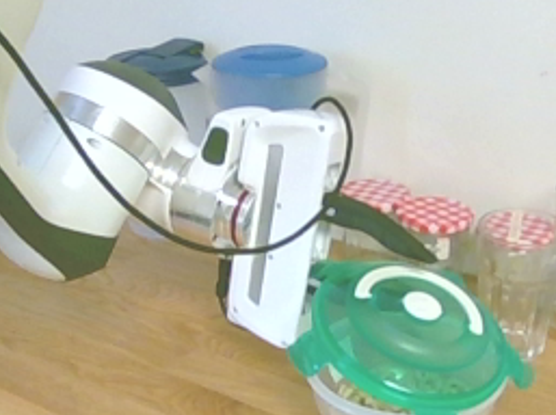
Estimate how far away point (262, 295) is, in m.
0.728
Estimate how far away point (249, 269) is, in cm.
72.8
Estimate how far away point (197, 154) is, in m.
0.723
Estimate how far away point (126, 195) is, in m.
0.658
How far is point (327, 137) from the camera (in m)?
0.654
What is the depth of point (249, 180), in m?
0.691
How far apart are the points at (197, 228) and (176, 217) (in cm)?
2.2
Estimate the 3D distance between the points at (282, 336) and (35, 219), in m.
0.230
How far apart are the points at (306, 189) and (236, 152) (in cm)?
6.5
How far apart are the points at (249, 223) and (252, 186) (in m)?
0.032
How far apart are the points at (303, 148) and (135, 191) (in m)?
0.137
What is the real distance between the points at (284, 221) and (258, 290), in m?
0.071
